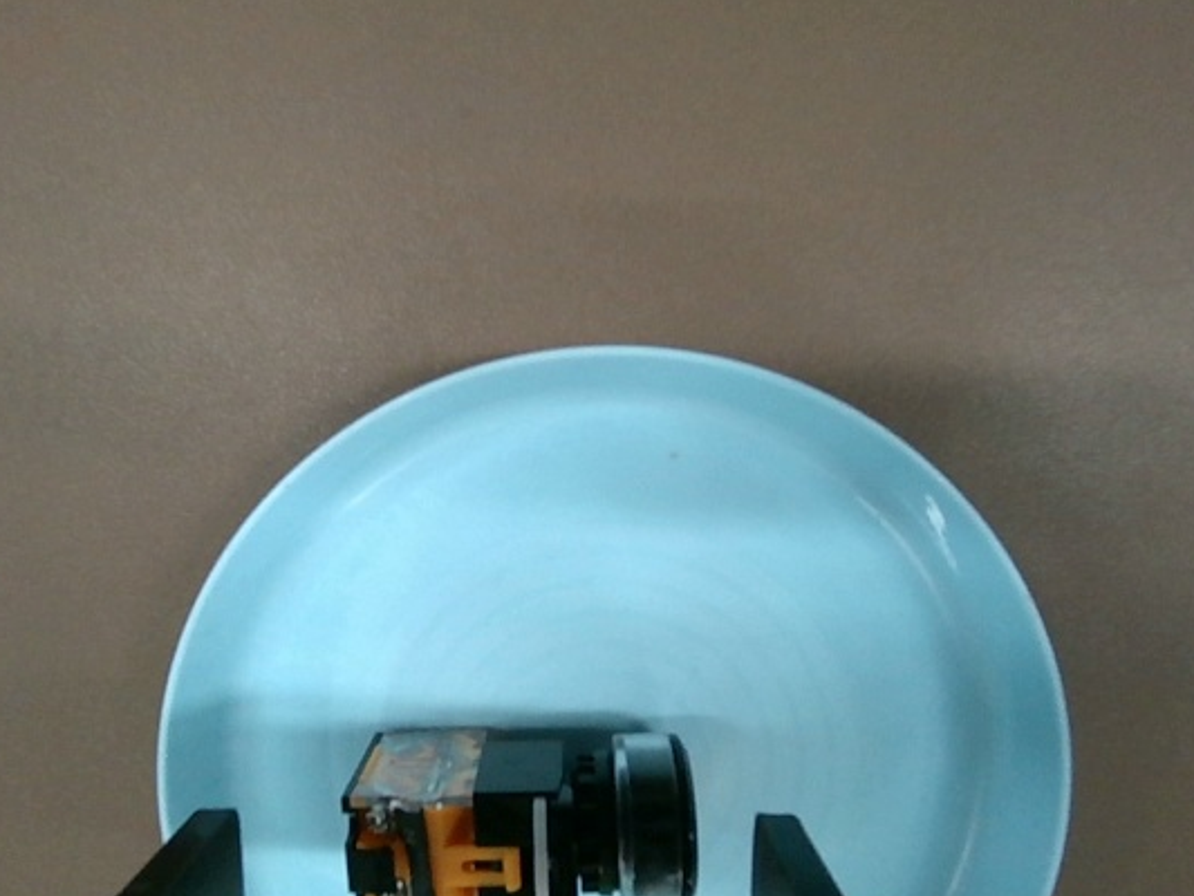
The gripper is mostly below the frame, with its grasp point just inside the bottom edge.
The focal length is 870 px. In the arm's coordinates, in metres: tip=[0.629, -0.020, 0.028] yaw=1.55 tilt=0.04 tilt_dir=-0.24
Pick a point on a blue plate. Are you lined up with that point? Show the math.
Blue plate: pixel (843, 572)
Spot straight below the gripper: (497, 862)
Error right in the picture: about 0.071 m
Error up in the picture: about 0.051 m
Picture right, in the arm's axes = (cos(yaw), sin(yaw)) = (cos(1.55), sin(1.55)) = (0.021, 1.000)
Picture up, in the arm's axes = (-sin(yaw), cos(yaw)) = (-1.000, 0.021)
Move = error right * picture right + error up * picture up = 0.071 * (0.021, 1.000) + 0.051 * (-1.000, 0.021) = (-0.050, 0.072) m
Goal = tip + move = (0.629, -0.020) + (-0.050, 0.072) = (0.579, 0.052) m
Length of the move = sqrt((-0.050)^2 + 0.072^2) = 0.088 m
Lined up (within 0.02 m)? 0.088 >= 0.02, so no
